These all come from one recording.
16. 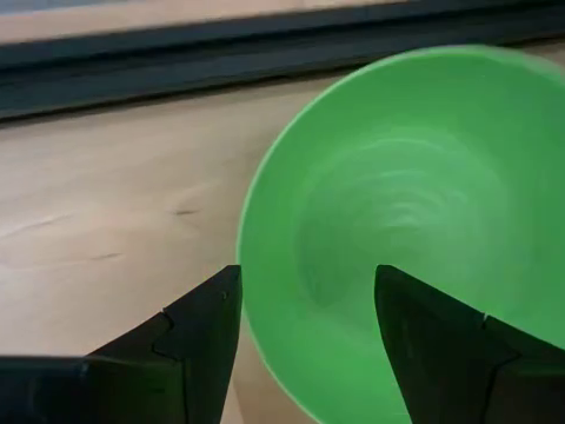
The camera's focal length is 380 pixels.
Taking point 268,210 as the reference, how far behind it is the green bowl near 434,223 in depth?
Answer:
2.8 centimetres.
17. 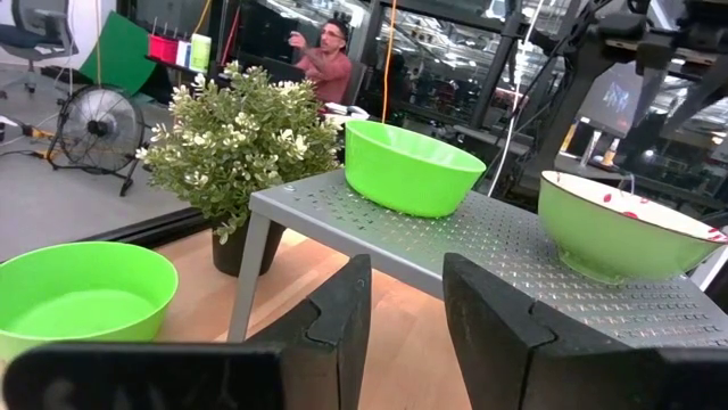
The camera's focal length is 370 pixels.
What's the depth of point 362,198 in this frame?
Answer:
28.2 centimetres.
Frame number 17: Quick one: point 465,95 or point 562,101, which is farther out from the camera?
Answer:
Point 465,95.
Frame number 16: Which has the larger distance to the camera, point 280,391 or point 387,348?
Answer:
Point 280,391.
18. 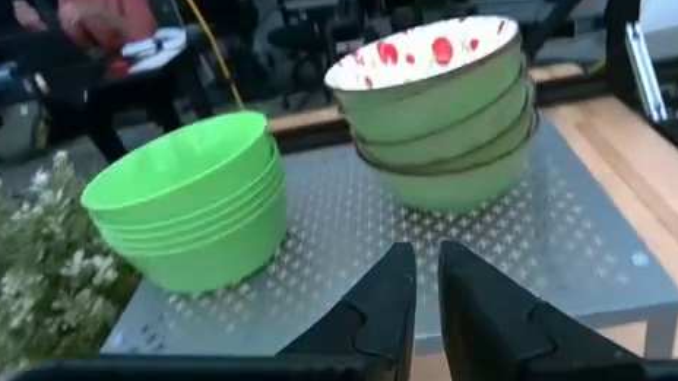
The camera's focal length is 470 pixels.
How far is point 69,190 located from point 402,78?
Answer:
26.0 centimetres.
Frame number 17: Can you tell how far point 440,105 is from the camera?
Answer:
289.5 centimetres.
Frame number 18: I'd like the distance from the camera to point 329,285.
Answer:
28.5 centimetres.
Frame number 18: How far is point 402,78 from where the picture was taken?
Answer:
33.9 centimetres.
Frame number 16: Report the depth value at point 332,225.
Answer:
16.1 centimetres.
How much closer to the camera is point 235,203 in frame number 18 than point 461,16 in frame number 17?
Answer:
242.6 centimetres.
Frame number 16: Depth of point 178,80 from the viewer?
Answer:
14.2 centimetres.
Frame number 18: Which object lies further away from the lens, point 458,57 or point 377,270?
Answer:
Point 458,57.
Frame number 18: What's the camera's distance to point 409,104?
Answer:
24.2 centimetres.
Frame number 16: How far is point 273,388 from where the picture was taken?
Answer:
16.0 centimetres.
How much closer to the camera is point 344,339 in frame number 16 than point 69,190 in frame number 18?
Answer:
21.4 centimetres.
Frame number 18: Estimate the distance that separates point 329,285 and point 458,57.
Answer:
17.7 centimetres.
